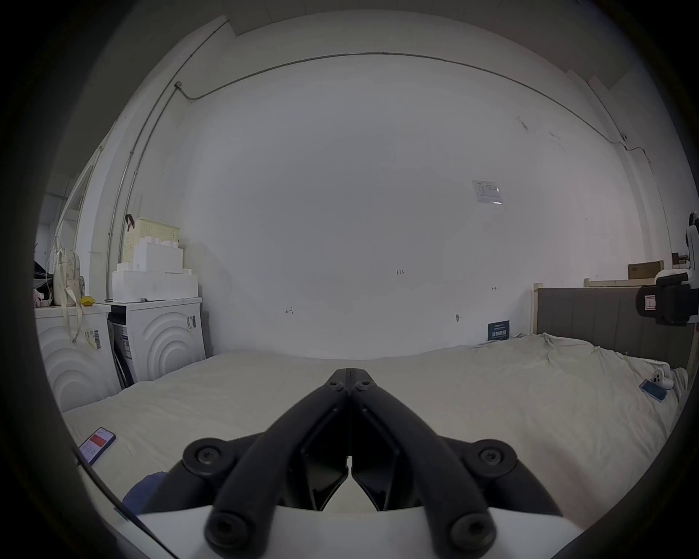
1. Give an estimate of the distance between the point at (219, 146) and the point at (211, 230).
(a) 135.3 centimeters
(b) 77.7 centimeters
(b)
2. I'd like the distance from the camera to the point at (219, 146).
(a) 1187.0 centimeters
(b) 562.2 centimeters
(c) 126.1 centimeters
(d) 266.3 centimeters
(c)
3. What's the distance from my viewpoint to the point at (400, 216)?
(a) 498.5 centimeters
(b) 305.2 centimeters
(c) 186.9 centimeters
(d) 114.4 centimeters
(d)
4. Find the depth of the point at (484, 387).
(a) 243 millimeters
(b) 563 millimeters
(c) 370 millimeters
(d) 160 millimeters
(b)
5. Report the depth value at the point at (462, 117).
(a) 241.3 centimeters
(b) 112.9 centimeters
(b)
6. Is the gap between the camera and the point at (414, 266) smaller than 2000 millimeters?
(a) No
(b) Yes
(b)
